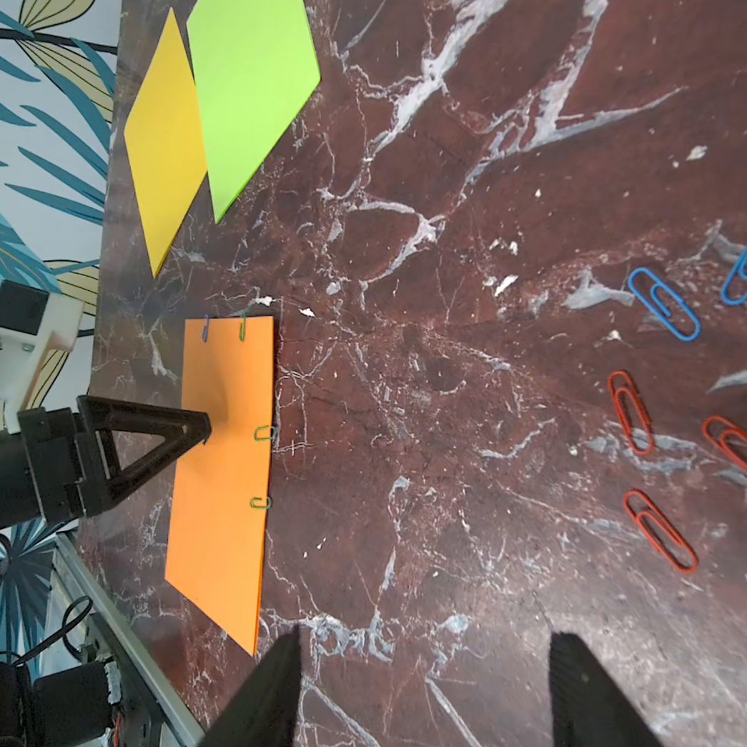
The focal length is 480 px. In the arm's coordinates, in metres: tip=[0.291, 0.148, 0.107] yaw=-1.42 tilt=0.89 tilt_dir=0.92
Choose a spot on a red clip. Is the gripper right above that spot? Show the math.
Red clip: at (650, 510)
Going straight down, the gripper lands at: (608, 569)
Error right in the image ≈ 0.015 m
Error up in the image ≈ 0.021 m
Image right, in the arm's axes = (cos(yaw), sin(yaw)) = (cos(-1.42), sin(-1.42)) = (0.150, -0.989)
Image up, in the arm's axes = (-sin(yaw), cos(yaw)) = (0.989, 0.150)
Move = error right · image right + error up · image up = 0.015 · (0.150, -0.989) + 0.021 · (0.989, 0.150) = (0.023, -0.012) m
New position = tip + move = (0.291, 0.148) + (0.023, -0.012) = (0.314, 0.136) m
Distance to move = √(0.023² + (-0.012)²) = 0.026 m
Lined up (within 0.02 m)? 0.026 ≥ 0.02, so no
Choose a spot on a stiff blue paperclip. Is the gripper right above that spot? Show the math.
Stiff blue paperclip: at (655, 305)
Going straight down, the gripper lands at: (608, 569)
Error right in the image ≈ 0.021 m
Error up in the image ≈ 0.085 m
Image right, in the arm's axes = (cos(yaw), sin(yaw)) = (cos(-1.42), sin(-1.42)) = (0.150, -0.989)
Image up, in the arm's axes = (-sin(yaw), cos(yaw)) = (0.989, 0.150)
Move = error right · image right + error up · image up = 0.021 · (0.150, -0.989) + 0.085 · (0.989, 0.150) = (0.087, -0.008) m
New position = tip + move = (0.291, 0.148) + (0.087, -0.008) = (0.378, 0.140) m
Distance to move = √(0.087² + (-0.008)²) = 0.087 m
Lined up (within 0.02 m)? 0.087 ≥ 0.02, so no
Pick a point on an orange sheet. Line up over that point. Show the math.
Orange sheet: at (226, 374)
Going straight down, the gripper lands at: (608, 569)
Error right in the image ≈ -0.283 m
Error up in the image ≈ 0.090 m
Image right, in the arm's axes = (cos(yaw), sin(yaw)) = (cos(-1.42), sin(-1.42)) = (0.150, -0.989)
Image up, in the arm's axes = (-sin(yaw), cos(yaw)) = (0.989, 0.150)
Move = error right · image right + error up · image up = -0.283 · (0.150, -0.989) + 0.090 · (0.989, 0.150) = (0.047, 0.293) m
New position = tip + move = (0.291, 0.148) + (0.047, 0.293) = (0.338, 0.441) m
Distance to move = √(0.047² + 0.293²) = 0.297 m
Already lined up (within 0.02 m)? 0.297 ≥ 0.02, so no
